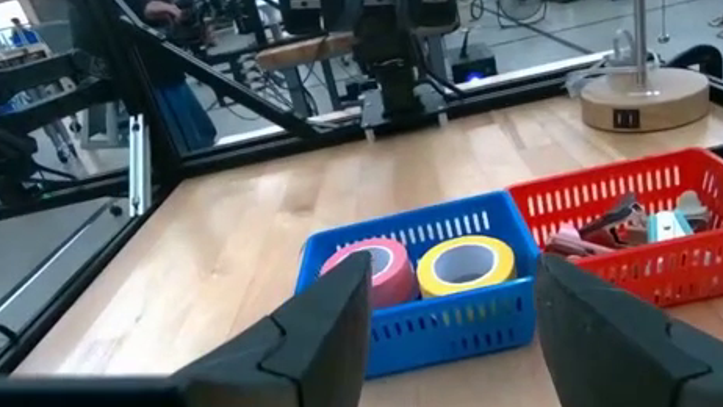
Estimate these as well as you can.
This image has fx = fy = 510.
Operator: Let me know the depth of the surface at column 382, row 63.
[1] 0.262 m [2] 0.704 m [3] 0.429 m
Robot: 2
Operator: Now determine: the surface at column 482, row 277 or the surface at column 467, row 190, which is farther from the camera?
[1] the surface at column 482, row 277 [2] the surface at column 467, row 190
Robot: 2
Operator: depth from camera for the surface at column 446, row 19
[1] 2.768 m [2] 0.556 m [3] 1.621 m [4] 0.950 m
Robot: 2
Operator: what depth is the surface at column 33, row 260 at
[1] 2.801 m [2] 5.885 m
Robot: 1
